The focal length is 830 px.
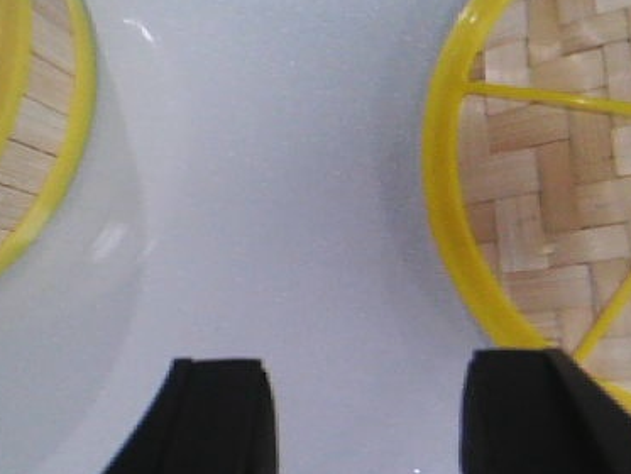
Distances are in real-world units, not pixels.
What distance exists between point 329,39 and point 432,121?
65 millimetres

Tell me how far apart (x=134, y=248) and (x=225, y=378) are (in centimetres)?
26.6

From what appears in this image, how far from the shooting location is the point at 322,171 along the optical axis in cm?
35.2

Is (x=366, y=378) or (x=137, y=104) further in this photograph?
(x=137, y=104)

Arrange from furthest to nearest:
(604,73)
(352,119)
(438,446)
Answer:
(352,119) → (438,446) → (604,73)

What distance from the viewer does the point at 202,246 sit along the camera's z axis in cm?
35.8

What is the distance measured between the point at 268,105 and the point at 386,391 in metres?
0.131

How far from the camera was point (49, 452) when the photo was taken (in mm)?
360

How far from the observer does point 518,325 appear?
1.009 ft

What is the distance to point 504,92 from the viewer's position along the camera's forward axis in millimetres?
315

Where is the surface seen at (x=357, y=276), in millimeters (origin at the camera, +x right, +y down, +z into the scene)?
(17, 16, 344)

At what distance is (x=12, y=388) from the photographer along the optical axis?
367 millimetres

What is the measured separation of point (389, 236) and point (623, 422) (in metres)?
0.252

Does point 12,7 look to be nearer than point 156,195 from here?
Yes

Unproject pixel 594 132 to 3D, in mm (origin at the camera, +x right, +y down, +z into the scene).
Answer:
(101, -38, 298)

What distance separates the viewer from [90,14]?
38.2 centimetres

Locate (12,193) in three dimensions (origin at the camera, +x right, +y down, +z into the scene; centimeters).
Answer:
(-12.2, -1.8, 34.3)

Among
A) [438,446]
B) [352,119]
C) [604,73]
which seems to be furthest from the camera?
[352,119]

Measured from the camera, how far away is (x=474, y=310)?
314 mm

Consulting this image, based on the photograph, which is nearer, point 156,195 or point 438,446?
point 438,446

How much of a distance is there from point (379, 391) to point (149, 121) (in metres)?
0.154

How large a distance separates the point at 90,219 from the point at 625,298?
22.3 centimetres

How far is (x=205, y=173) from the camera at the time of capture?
1.187 feet
